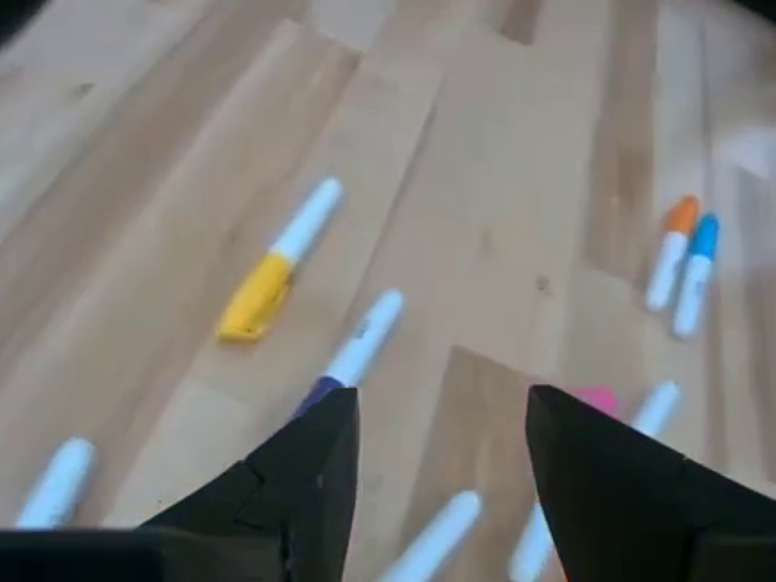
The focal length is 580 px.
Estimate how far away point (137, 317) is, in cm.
20.1
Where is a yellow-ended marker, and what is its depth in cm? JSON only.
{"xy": [261, 293], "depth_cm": 21.0}
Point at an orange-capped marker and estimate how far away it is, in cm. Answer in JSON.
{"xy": [685, 212], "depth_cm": 31.7}
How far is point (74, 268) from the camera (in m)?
0.202
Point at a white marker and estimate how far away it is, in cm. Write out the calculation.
Pixel: (58, 491)
Endpoints: (39, 478), (80, 498)
Apparent size = √((80 − 39)² + (498 − 478)²) = 46 px
Physical size ≈ 1.2 cm
Depth = focal length × physical size / apparent size = 580 × 1.2 / 46 = 15.1 cm
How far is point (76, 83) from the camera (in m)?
0.240
